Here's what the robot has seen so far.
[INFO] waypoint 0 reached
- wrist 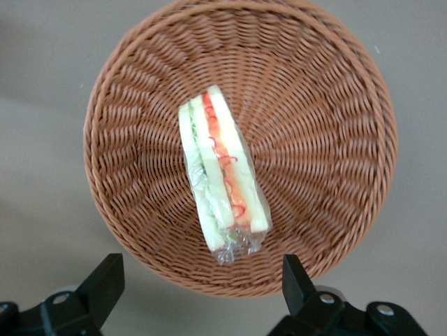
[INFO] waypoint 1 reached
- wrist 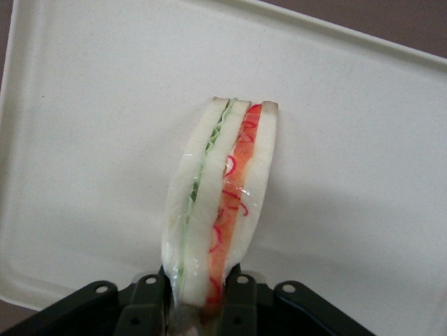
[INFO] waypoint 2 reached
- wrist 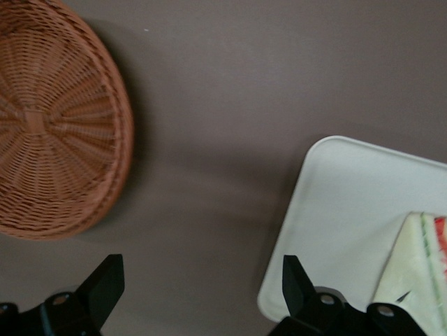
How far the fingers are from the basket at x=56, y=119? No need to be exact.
approximately 30 centimetres
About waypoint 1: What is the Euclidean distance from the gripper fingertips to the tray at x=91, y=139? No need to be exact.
approximately 12 centimetres
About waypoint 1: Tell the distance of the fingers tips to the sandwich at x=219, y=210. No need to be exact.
approximately 5 centimetres
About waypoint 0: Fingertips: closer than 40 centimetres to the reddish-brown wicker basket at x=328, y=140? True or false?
true
